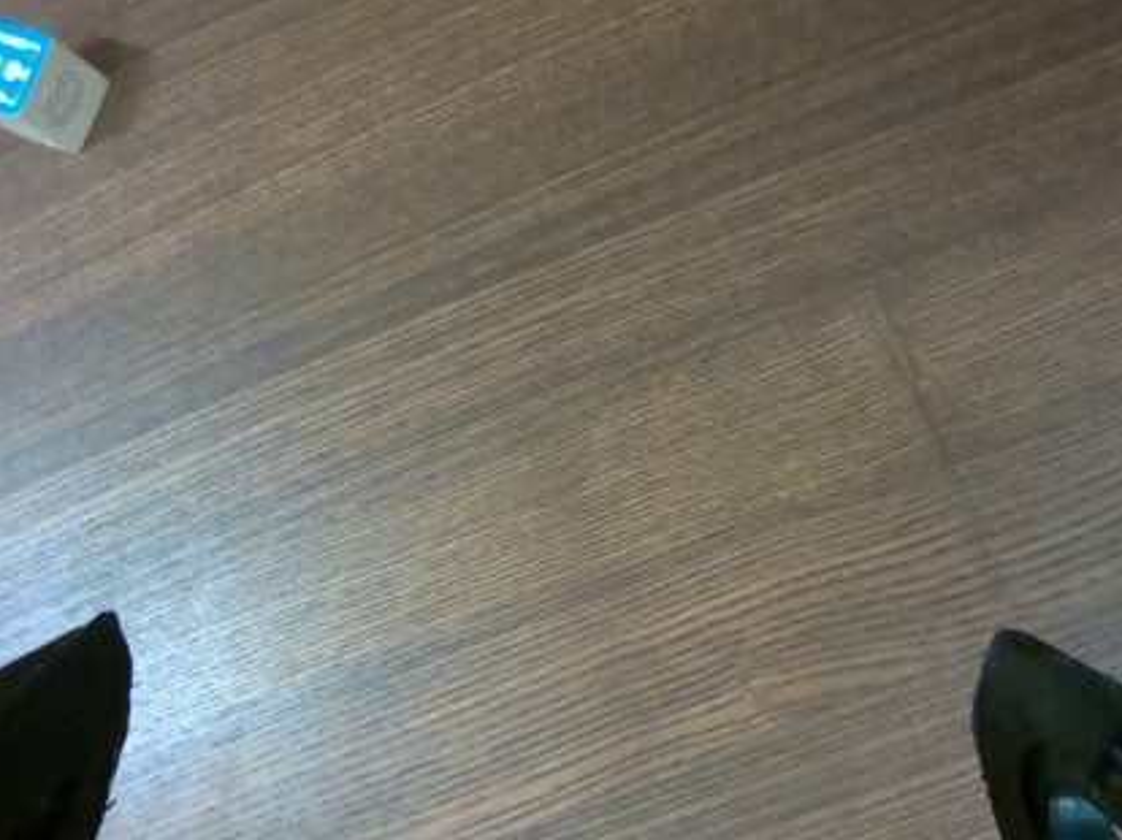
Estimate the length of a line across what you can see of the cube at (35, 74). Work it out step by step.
Real size ~ 3.3 cm
Opposite edges: (8, 129), (53, 40)
Size in pixels = sqrt((53 - 8)**2 + (129 - 40)**2) = 100 px
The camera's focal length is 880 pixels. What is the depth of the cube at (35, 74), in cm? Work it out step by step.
Depth = focal length * real size / size in pixels = 880 * 3.3 / 100 = 29.0 cm
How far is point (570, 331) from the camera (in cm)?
27.3
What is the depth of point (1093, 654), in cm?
23.3
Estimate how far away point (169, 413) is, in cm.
28.8
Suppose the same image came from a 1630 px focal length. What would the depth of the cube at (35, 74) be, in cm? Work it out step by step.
Depth = focal length * real size / size in pixels = 1630 * 3.3 / 100 = 53.8 cm
